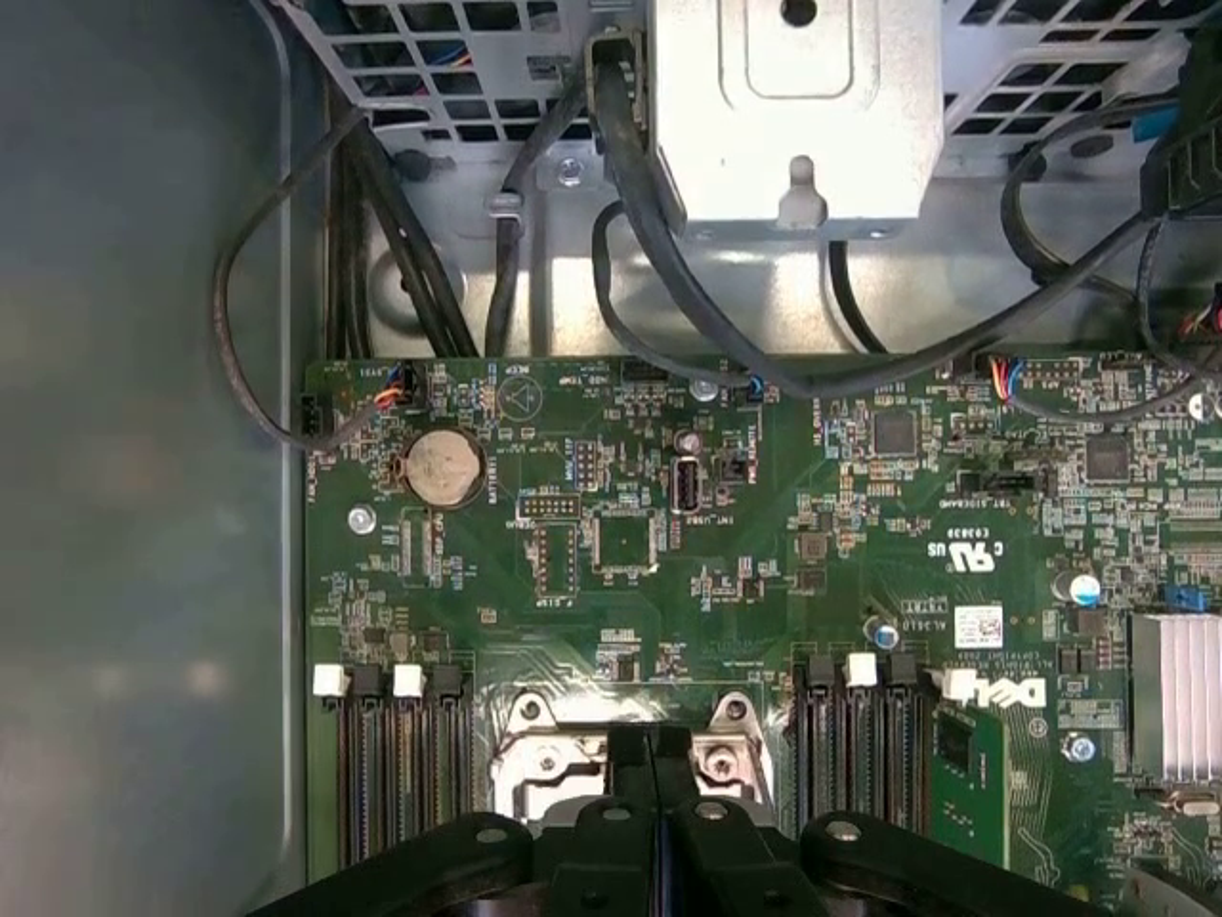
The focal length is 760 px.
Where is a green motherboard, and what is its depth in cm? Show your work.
Pixel: (604, 539)
Edges: (307, 625), (1172, 633)
Apparent span = √((1172 - 307)² + (633 - 625)²) = 865 px
Actual span ≈ 22.8 cm
Depth = focal length · actual span / apparent span = 760 · 22.8 / 865 = 20.0 cm
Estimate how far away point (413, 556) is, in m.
0.208
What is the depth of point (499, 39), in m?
0.165
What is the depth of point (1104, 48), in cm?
17.0
